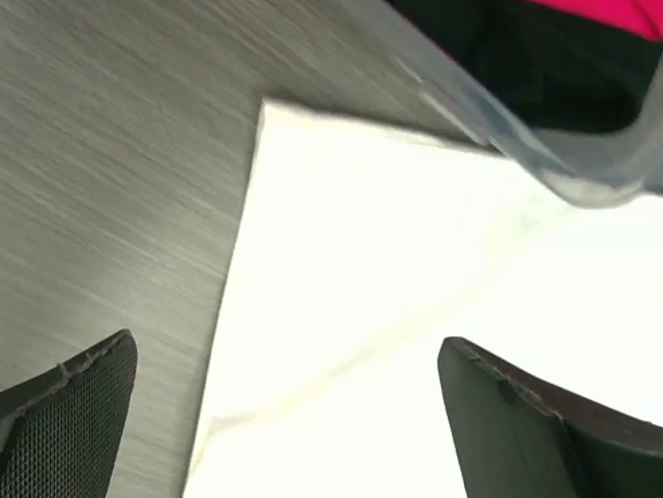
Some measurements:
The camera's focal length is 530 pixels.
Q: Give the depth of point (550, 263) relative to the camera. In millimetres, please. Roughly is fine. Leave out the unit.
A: 350
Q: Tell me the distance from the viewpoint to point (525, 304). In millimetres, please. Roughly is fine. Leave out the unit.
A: 355
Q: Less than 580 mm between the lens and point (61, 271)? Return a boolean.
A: true
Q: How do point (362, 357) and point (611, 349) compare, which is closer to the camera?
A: point (362, 357)
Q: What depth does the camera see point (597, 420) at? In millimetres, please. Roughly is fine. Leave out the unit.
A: 86
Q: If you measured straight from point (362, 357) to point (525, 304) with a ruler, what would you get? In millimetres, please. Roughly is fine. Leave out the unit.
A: 115
